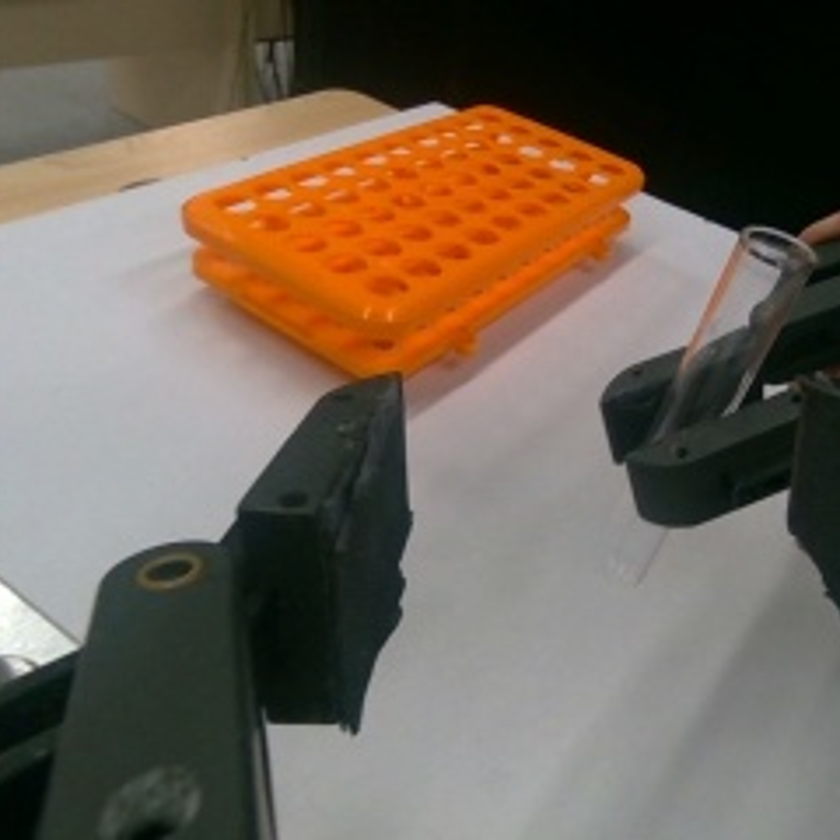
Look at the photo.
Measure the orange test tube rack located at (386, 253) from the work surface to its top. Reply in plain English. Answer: The orange test tube rack located at (386, 253) rises 49 millimetres from the work surface.
